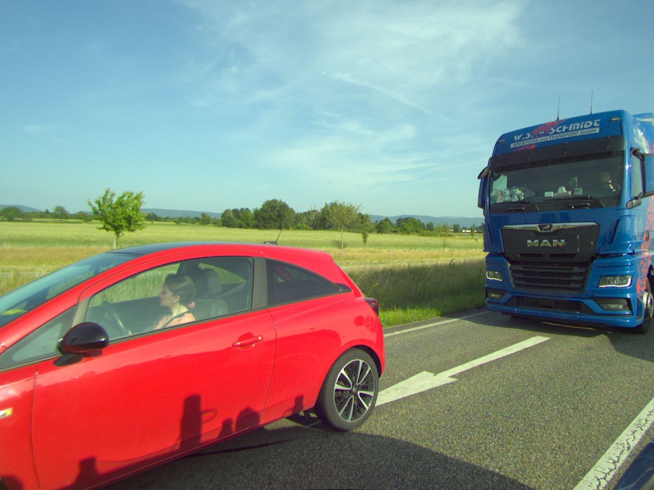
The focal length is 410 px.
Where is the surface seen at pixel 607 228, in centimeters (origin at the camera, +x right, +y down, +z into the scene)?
(438, -25, 622)

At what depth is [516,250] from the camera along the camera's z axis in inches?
285

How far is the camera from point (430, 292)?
11937mm

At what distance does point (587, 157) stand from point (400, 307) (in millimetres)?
5176

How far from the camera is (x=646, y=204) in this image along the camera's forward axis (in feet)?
21.2

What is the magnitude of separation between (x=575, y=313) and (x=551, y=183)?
2.86 m

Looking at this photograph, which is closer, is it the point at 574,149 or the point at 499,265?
the point at 574,149

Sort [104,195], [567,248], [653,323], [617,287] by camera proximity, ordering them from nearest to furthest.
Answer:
[617,287], [567,248], [653,323], [104,195]

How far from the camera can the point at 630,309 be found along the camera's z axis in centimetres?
610

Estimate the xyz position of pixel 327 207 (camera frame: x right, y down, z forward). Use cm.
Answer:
(8, -294, 3295)

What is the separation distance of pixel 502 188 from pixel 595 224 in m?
1.75

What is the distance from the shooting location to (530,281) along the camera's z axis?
6.99 meters

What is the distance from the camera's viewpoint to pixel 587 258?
6.41 meters

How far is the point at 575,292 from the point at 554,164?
2.12 m

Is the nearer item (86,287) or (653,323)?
(86,287)

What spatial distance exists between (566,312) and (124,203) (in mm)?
24386

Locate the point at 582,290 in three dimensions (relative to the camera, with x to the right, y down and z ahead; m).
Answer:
(4.21, 0.71, 6.58)

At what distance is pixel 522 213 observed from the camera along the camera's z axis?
715 centimetres

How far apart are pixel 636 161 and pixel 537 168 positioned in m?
1.99

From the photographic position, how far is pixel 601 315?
6.27m

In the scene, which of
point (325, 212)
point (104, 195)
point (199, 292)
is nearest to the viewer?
point (199, 292)

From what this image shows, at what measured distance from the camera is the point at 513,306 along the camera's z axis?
7.29 m

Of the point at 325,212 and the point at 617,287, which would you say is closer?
the point at 617,287
